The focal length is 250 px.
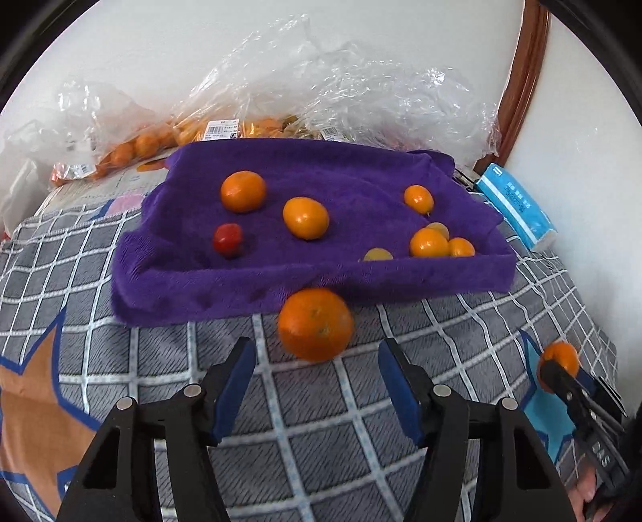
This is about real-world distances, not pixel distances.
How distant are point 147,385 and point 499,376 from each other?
24.3cm

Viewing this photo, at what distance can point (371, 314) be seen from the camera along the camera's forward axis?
165mm

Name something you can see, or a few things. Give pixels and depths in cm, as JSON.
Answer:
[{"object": "red tomato", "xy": [226, 238], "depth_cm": 15.6}, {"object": "purple towel", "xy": [193, 277], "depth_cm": 11.6}, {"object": "larger orange", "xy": [316, 323], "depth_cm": 12.2}]

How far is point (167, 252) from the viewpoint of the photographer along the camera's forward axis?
0.120 m

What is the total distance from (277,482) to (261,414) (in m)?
0.038

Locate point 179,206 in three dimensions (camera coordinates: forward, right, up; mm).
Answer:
(169, -110, 58)

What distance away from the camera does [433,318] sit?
174 mm

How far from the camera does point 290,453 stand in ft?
0.331

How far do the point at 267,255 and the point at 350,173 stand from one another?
17.3 centimetres

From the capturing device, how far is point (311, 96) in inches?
11.57

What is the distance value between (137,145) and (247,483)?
40.2cm

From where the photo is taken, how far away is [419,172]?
29.8 cm

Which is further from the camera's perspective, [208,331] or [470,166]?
[470,166]

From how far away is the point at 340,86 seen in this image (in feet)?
0.900

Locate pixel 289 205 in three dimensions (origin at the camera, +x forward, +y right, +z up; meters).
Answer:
(0.185, -0.021, 0.057)

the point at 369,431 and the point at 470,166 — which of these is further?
the point at 470,166

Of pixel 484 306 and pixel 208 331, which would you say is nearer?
pixel 208 331

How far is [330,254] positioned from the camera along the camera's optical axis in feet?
0.617
